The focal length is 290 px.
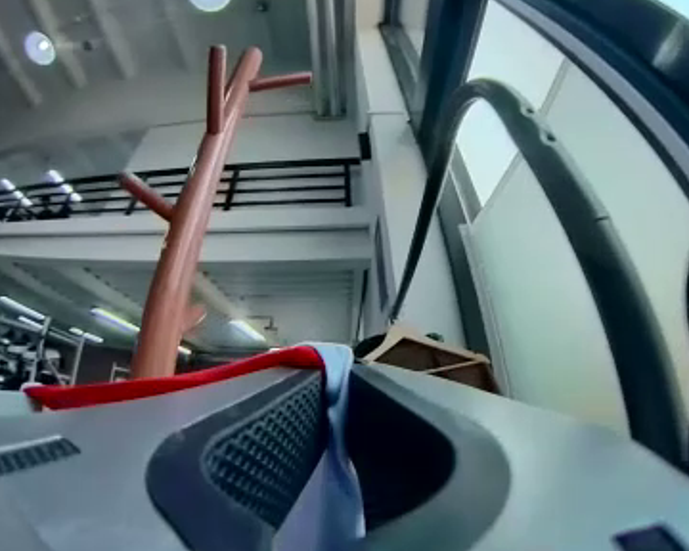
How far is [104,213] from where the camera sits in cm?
296.4

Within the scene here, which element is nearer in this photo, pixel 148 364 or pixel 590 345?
pixel 148 364

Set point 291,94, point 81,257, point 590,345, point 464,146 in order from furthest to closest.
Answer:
point 291,94 → point 81,257 → point 464,146 → point 590,345

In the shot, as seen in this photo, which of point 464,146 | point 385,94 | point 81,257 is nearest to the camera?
point 464,146

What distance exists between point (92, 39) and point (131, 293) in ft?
14.644

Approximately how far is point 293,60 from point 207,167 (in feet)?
15.298

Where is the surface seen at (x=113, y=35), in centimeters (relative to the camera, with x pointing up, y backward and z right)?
(380.8, -296.9, -393.9)

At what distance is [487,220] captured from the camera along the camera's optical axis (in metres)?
1.050

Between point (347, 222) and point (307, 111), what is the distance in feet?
7.322

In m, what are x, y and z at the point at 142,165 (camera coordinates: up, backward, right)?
(1.418, -3.305, -2.816)

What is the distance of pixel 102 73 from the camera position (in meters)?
3.533

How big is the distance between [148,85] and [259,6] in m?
2.613

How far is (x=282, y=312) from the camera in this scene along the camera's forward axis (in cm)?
456.5

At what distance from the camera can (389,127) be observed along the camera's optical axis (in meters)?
1.583

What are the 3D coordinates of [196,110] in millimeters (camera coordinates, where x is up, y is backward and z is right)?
(2427, -3602, -2278)

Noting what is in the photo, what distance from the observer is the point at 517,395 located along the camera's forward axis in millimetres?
873

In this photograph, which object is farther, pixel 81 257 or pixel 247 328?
pixel 247 328

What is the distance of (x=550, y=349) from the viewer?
71.0 cm

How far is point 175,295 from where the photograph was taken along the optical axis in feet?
0.718

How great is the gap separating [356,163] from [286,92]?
181.3 centimetres

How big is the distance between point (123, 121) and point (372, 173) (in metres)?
4.587

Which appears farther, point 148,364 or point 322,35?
point 322,35

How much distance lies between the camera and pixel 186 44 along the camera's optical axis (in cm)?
328.6
